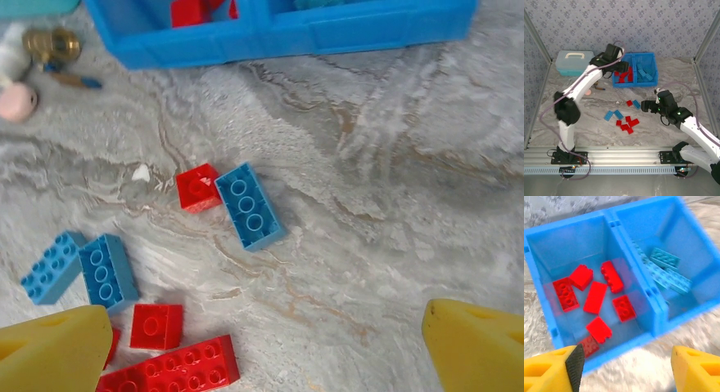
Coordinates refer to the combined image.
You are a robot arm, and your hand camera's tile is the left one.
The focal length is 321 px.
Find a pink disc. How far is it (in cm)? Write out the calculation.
Pixel: (18, 102)
Endpoints: (19, 82), (19, 122)
Span in pixels = 122 − 82 = 40 px
True span ≈ 5.0 cm
Depth = focal length × true span ÷ span in pixels = 321 × 5.0 ÷ 40 = 40.1 cm
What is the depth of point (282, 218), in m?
0.258
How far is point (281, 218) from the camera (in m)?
0.258
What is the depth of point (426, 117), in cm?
24.7
